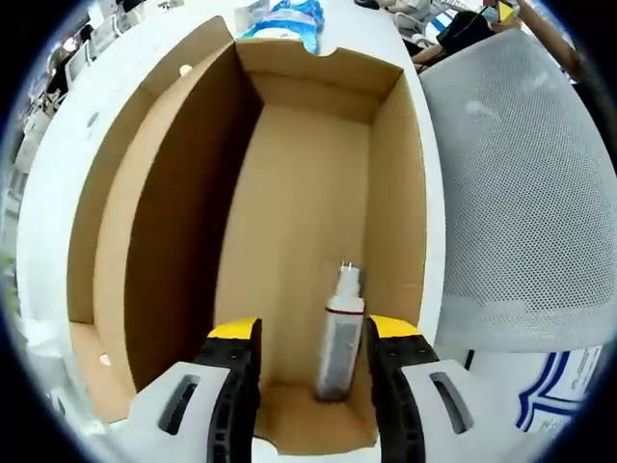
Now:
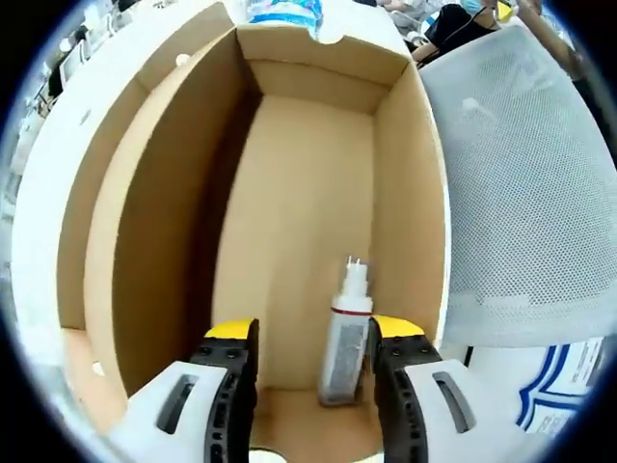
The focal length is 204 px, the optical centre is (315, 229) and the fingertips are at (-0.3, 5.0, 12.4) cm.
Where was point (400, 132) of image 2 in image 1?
[393, 141]
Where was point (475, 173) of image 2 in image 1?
[476, 174]
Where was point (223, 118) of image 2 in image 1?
[225, 126]
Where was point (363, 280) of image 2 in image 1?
[356, 282]
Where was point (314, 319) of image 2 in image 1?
[310, 318]
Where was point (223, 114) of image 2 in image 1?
[225, 122]
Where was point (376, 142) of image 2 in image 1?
[371, 150]
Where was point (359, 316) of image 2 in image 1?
[352, 316]
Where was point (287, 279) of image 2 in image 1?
[285, 280]
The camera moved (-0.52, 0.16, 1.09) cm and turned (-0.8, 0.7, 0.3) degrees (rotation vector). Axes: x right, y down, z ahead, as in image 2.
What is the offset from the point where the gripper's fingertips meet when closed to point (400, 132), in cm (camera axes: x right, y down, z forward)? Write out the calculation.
In image 1: (393, 141)
Lens distortion: too large to triangulate
Depth ≈ 13.8 cm
Right of the camera ≈ 6.7 cm
Down from the camera ≈ -7.6 cm
From the fingertips = (right, down, depth) - fingertips = (6.7, -7.6, 13.8) - (-0.3, 5.0, 12.4) = (7.0, -12.6, 1.4) cm
Would the fingertips close on that exact spot? no
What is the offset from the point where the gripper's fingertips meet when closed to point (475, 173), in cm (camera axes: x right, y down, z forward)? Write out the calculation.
In image 1: (476, 174)
Lens distortion: too large to triangulate
Depth ≈ 19.3 cm
Right of the camera ≈ 20.4 cm
Down from the camera ≈ -7.1 cm
From the fingertips = (right, down, depth) - fingertips = (20.4, -7.1, 19.3) - (-0.3, 5.0, 12.4) = (20.7, -12.1, 6.9) cm
Would the fingertips close on that exact spot? no
